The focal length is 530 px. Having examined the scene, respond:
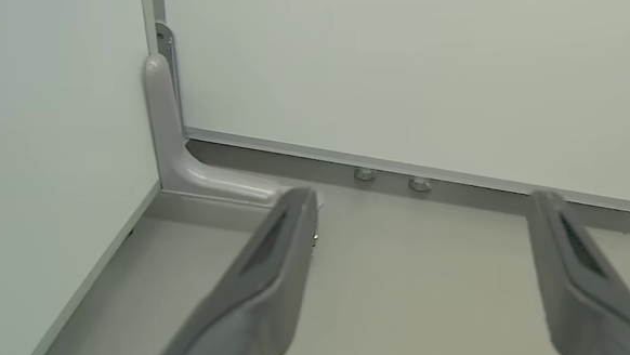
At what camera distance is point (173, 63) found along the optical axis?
793mm

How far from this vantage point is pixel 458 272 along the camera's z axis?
742 mm

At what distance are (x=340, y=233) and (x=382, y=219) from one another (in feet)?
0.25

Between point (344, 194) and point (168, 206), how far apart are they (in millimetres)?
272

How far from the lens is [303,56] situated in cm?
75.0

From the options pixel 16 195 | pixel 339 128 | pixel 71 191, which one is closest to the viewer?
pixel 16 195

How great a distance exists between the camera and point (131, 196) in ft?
2.22

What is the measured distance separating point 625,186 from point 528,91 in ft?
0.76

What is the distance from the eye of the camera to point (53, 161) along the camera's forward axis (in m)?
0.51

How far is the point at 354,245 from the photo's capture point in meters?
0.78

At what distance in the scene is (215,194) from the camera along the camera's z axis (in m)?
0.74

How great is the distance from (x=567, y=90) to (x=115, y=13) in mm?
561

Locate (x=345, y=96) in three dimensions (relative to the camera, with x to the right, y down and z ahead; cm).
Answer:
(4.9, -11.6, 76.9)

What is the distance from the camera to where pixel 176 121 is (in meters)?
0.70

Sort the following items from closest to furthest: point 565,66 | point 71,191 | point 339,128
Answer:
point 71,191 < point 565,66 < point 339,128

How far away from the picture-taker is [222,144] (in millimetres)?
866

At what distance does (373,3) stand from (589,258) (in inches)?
25.30

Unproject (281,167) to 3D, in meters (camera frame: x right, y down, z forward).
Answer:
(-0.049, -0.017, 0.916)

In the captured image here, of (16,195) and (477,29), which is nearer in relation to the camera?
(16,195)

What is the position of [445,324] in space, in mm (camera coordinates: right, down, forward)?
(174, 194, 667)

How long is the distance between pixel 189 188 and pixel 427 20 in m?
0.39

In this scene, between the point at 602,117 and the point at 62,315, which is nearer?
the point at 62,315

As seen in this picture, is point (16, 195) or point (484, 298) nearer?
point (16, 195)
